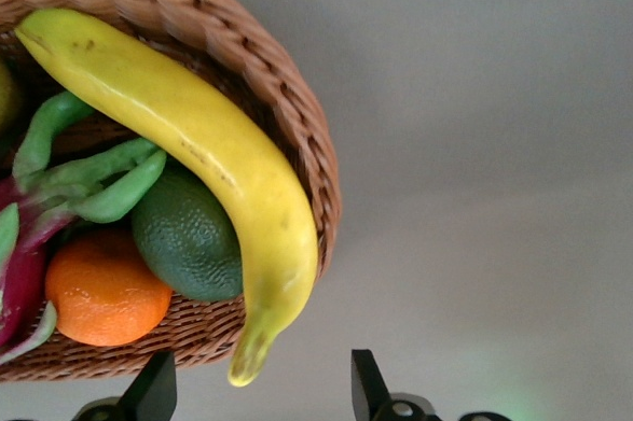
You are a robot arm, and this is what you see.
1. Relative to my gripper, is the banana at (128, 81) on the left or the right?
That's left.
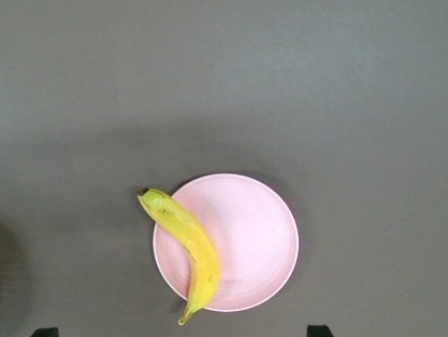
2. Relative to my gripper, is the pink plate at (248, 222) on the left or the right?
That's right.
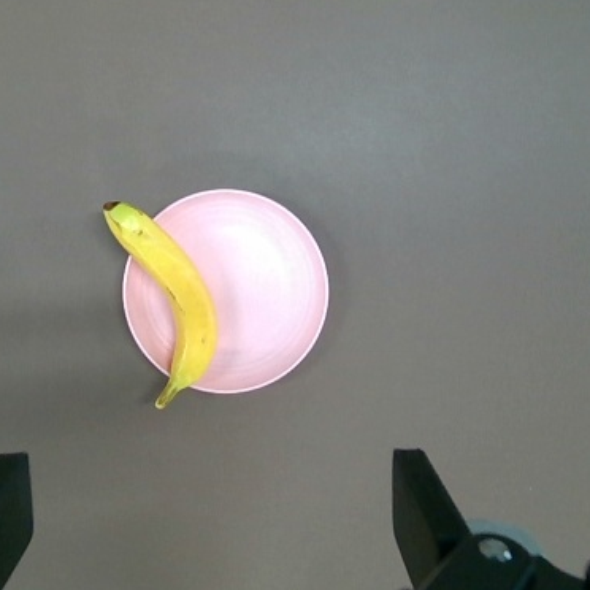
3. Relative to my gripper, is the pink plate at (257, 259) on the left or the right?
That's right.
